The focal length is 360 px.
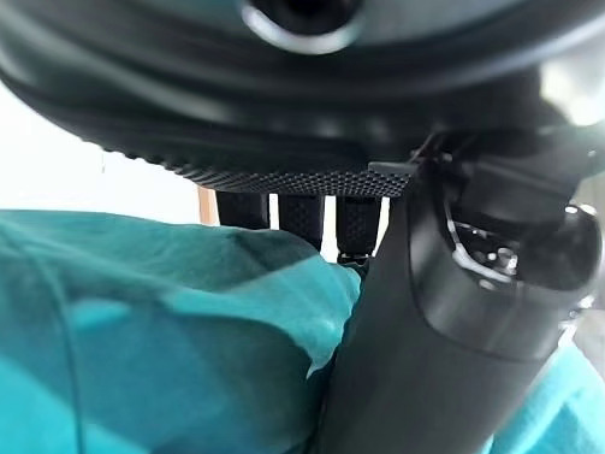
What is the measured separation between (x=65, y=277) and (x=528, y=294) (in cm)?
9.5

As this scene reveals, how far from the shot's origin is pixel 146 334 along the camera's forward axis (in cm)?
8.5

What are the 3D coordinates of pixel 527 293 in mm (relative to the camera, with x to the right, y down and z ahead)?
(37, 11, 55)

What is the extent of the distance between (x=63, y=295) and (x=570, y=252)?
0.338ft

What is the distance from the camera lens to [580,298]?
5.5cm

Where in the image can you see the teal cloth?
(123,370)

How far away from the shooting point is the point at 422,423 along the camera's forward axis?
0.233 ft

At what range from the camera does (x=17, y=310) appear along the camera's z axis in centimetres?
7.9

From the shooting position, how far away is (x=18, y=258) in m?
0.086

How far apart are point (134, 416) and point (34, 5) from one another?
0.228 feet

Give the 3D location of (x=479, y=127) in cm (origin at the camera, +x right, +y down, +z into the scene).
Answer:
(3.0, -1.7, 6.0)

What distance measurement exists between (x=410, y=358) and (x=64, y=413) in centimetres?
6.7

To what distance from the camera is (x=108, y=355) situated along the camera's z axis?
0.263 feet

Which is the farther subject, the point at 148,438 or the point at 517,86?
the point at 148,438

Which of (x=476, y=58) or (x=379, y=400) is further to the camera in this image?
(x=379, y=400)

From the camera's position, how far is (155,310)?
0.088 metres

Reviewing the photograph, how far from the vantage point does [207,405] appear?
8.1 cm
